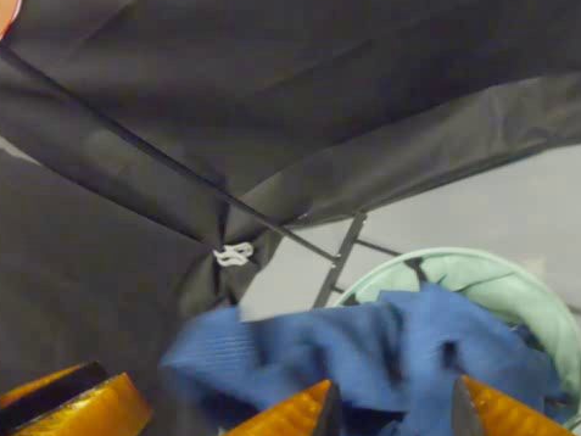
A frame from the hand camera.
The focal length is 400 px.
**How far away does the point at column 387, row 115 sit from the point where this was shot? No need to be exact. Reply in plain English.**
35 in from the camera.

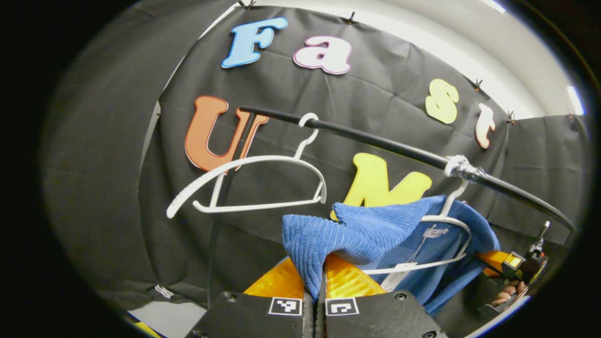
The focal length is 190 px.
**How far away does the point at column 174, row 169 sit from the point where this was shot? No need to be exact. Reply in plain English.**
22 in from the camera.

